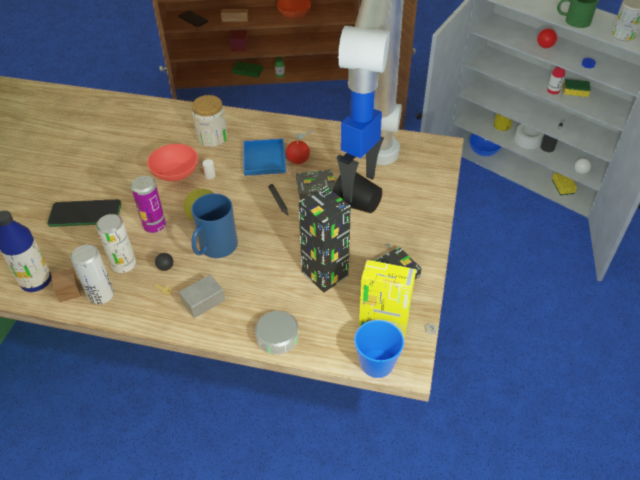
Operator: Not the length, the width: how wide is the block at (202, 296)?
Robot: 0.3 feet
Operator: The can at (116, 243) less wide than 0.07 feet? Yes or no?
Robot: no
